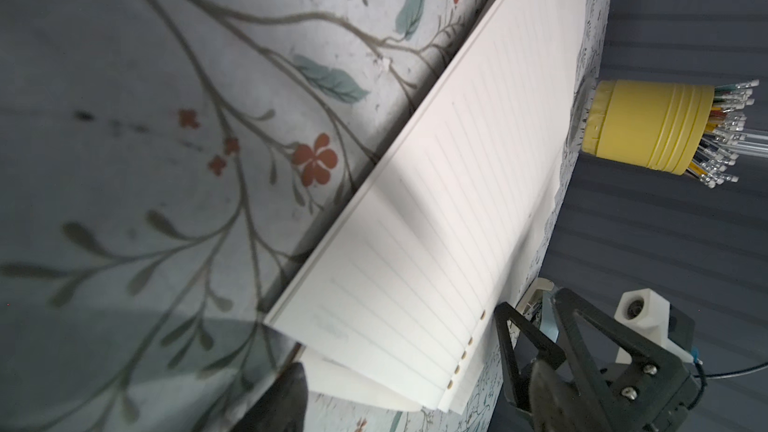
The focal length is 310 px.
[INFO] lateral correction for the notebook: Right.
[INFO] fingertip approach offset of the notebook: 9.1 cm.
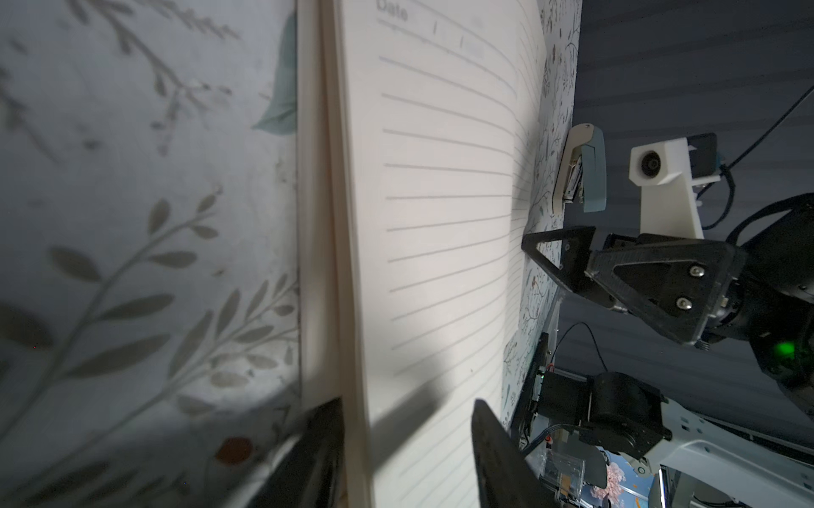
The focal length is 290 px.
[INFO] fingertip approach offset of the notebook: 3.4 cm.
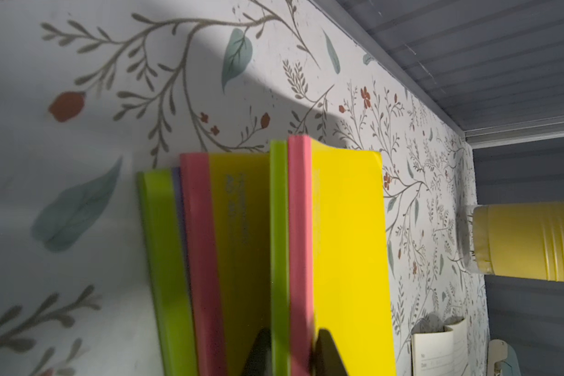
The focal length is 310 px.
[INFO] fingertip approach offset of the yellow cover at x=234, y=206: 3.5 cm.
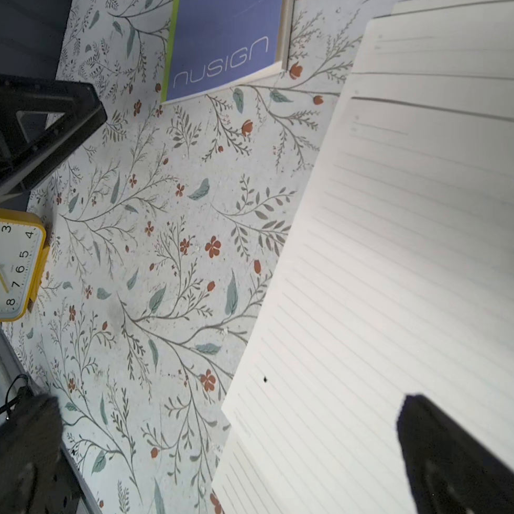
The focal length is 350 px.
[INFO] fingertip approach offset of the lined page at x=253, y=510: 6.2 cm.
